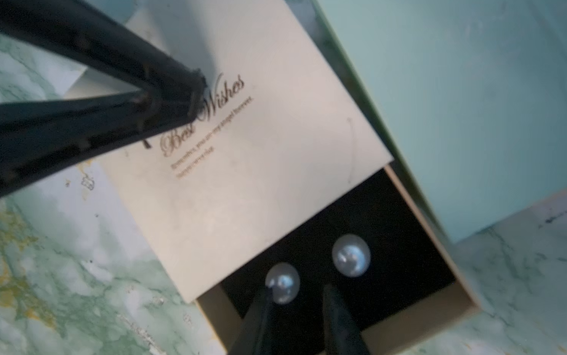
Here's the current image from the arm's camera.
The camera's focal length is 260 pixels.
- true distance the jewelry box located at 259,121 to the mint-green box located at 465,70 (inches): 2.5
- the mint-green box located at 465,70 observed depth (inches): 2.7
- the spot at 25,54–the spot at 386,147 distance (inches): 8.0
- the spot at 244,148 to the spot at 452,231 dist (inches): 2.8
